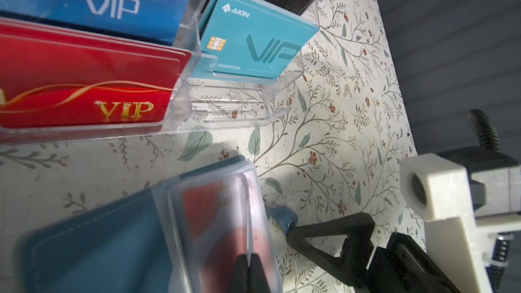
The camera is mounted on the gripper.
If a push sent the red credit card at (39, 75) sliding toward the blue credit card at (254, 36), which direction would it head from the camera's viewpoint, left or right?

right

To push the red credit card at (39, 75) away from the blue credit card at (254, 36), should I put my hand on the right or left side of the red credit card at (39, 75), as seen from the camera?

right

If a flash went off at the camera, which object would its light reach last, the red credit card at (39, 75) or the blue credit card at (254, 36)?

the blue credit card

